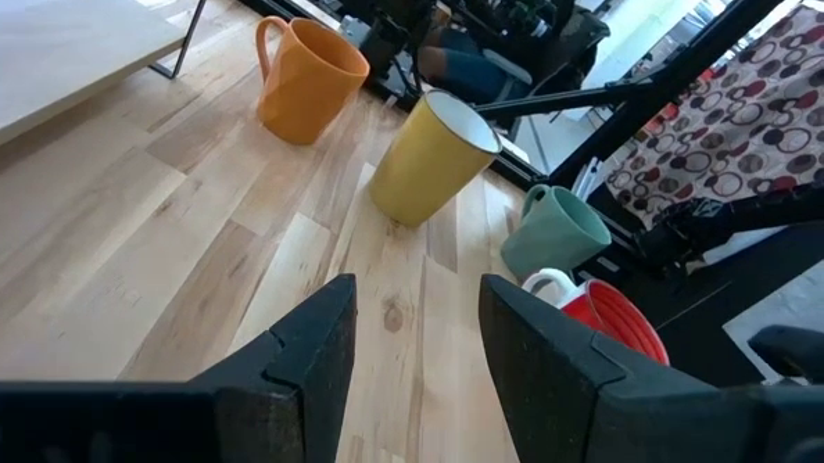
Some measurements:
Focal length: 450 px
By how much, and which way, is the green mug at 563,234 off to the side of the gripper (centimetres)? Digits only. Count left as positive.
-18.6
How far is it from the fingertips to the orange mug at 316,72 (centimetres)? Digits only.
34.1
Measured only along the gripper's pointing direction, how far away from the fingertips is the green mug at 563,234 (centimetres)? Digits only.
35.8
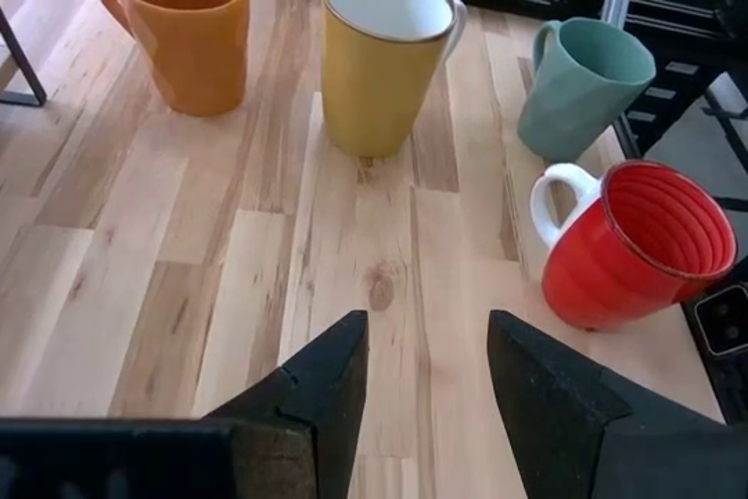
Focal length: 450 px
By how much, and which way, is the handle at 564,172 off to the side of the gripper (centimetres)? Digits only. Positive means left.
-10.2
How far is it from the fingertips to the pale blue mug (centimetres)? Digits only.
33.6
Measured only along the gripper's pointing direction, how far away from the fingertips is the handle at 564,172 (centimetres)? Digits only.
20.0
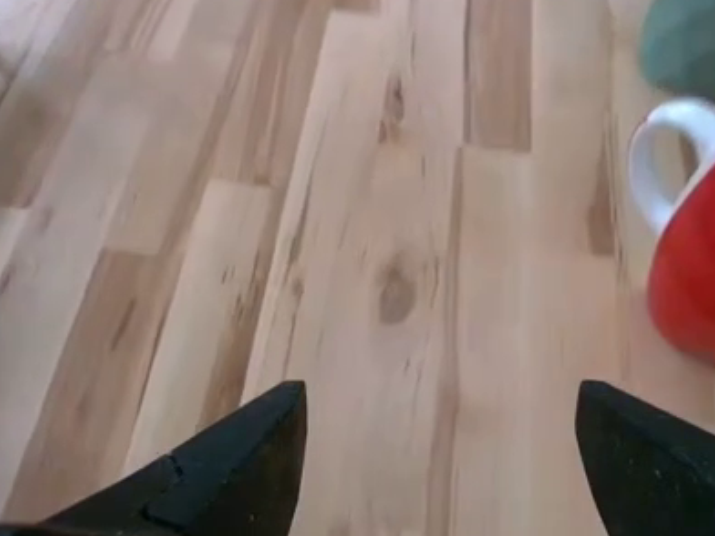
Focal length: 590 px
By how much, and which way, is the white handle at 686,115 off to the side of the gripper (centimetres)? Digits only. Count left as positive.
-10.8
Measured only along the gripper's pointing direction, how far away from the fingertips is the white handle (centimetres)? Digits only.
15.5
